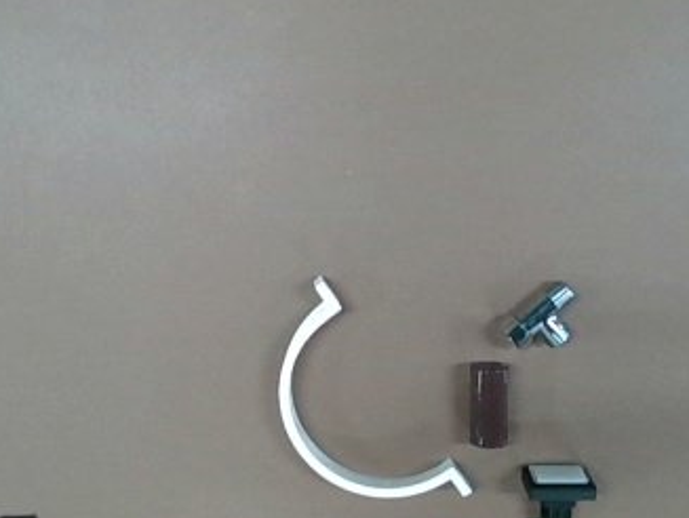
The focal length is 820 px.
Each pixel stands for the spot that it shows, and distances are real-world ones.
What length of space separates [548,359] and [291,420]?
0.204m

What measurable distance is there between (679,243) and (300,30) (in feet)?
1.084

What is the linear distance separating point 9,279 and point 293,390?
0.786 feet

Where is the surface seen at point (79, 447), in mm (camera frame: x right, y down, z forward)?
(-212, 150, 647)

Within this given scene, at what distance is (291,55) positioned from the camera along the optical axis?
61.7 centimetres

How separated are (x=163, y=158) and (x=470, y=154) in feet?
0.770

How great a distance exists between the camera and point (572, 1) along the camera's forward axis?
2.001ft

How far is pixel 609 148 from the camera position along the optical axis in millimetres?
619

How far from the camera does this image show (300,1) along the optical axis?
0.613m

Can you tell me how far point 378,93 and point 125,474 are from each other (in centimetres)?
36.0

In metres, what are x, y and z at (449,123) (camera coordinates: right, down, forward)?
(0.079, -0.103, 0.619)

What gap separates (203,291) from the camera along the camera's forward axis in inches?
24.95

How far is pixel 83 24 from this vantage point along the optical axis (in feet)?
2.024

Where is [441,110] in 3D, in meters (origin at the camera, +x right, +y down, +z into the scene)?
(0.073, -0.112, 0.619)

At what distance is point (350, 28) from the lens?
614mm

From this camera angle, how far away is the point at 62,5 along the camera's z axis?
61.6 centimetres

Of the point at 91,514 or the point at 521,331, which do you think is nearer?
the point at 521,331

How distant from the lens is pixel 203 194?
24.69 inches

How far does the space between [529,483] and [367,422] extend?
131 mm
